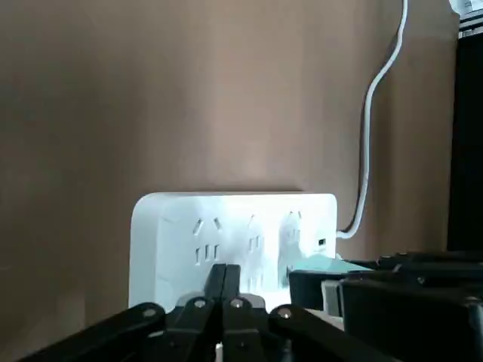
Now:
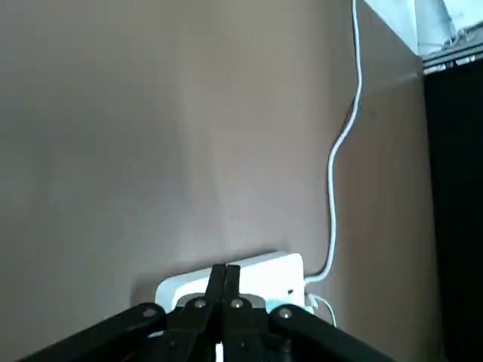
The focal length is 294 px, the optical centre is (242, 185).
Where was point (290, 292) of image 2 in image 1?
[321, 242]
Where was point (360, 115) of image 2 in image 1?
[401, 54]
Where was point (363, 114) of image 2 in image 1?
[403, 55]
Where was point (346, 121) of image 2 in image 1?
[387, 55]
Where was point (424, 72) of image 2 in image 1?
[459, 34]
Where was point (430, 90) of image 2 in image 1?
[462, 54]
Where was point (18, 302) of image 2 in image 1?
out of view
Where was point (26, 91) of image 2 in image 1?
out of view
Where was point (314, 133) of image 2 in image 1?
[353, 56]
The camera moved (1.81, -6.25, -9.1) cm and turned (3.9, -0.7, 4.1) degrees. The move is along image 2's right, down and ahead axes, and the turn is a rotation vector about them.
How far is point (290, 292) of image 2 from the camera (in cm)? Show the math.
In image 1: (321, 242)
Lens distortion: small
Corrected for the turn = (321, 242) rotated by (-3.9, 0.7, -4.1) degrees = (331, 257)
Parallax in x = 331 - 290 = 41 px
Pixels from centre = 331 - 242 = 89 px
Depth = (focal length * move right - pixels from centre * move ahead) / parallax = (294 * 1.81 - 89 * (-9.1)) / 41 = (532.14 - (-809.9)) / 41 = 1342.04 / 41 = 32.7 cm
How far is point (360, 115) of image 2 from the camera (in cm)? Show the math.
In image 1: (401, 54)
Lens distortion: small
Corrected for the turn = (401, 54) rotated by (-3.9, 0.7, -4.1) degrees = (392, 66)
Parallax in y = 66 - 115 = -49 px
Pixels from centre = 66 - 185 = -119 px
Depth = (focal length * move down - pixels from centre * move ahead) / parallax = (294 * (-6.25) - (-119) * (-9.1)) / (-49) = (-1837.5 - 1082.9) / (-49) = -2920.4 / (-49) = 59.6 cm
